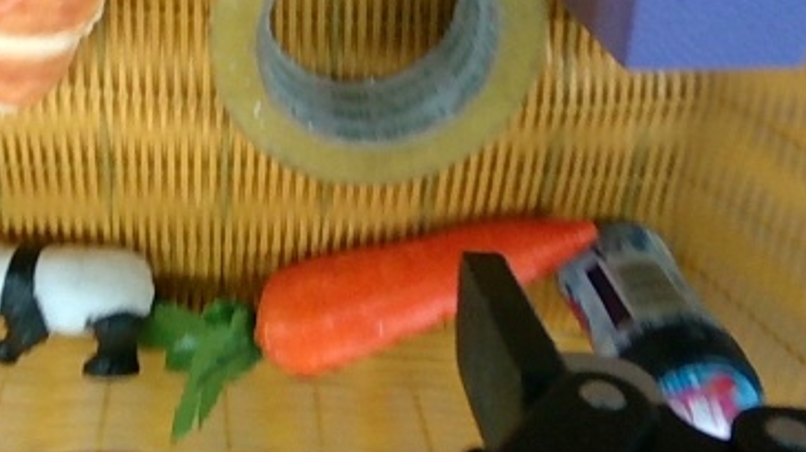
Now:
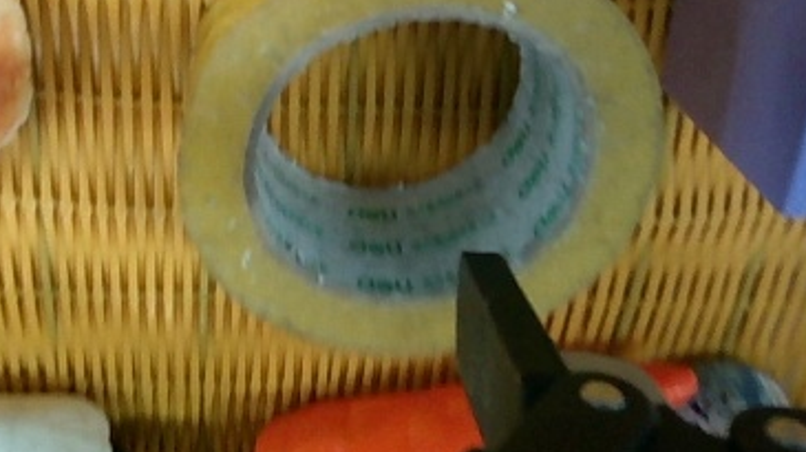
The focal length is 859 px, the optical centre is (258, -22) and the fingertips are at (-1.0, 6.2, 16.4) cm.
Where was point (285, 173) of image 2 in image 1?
[286, 66]
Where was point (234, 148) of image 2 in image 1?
[249, 25]
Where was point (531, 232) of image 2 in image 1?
[459, 93]
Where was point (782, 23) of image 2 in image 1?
out of view
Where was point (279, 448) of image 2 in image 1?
[282, 285]
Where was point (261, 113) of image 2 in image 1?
[267, 2]
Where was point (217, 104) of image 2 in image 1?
out of view
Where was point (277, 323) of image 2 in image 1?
[279, 158]
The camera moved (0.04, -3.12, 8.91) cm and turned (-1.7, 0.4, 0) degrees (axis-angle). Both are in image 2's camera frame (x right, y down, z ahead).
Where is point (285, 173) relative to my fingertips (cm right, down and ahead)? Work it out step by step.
Match in image 1: (286, 66)
Lens distortion: small
Without the rotation = (286, 66) rotated by (1.7, -0.4, 0) degrees = (280, 40)
Parallax in y = 40 - 173 = -133 px
Pixels from centre = 40 - (-22) = 62 px
Depth = (focal length · move down - pixels from centre · move ahead) / parallax = (859 · (-3.12) - 62 · 8.91) / (-133) = (-2680.08 - 552.42) / (-133) = -3232.5 / (-133) = 24.3 cm
Right of the camera = (x - centre x) · depth / focal length = (285 - 258) · 24.3 / 859 = 0.8 cm
Down from the camera = (y - centre y) · depth / focal length = (173 - (-22)) · 24.3 / 859 = 5.5 cm
Offset = (right, down, depth) - fingertips = (0.8, 5.5, 24.3) - (-1.0, 6.2, 16.4) = (1.8, -0.7, 7.9) cm
Between the fingers? no
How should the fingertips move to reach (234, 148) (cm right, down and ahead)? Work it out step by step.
Match in image 1: (249, 25)
Lens distortion: small
Without the rotation = (249, 25) rotated by (1.7, -0.4, 0) degrees = (243, -1)
Parallax in y = -1 - 148 = -149 px
Pixels from centre = -1 - (-22) = 21 px
Depth = (focal length · move down - pixels from centre · move ahead) / parallax = (859 · (-3.12) - 21 · 8.91) / (-149) = (-2680.08 - 187.11) / (-149) = -2867.19 / (-149) = 19.2 cm
Right of the camera = (x - centre x) · depth / focal length = (234 - 258) · 19.2 / 859 = -0.5 cm
Down from the camera = (y - centre y) · depth / focal length = (148 - (-22)) · 19.2 / 859 = 3.8 cm
Offset = (right, down, depth) - fingertips = (-0.5, 3.8, 19.2) - (-1.0, 6.2, 16.4) = (0.5, -2.4, 2.8) cm
Between the fingers? no
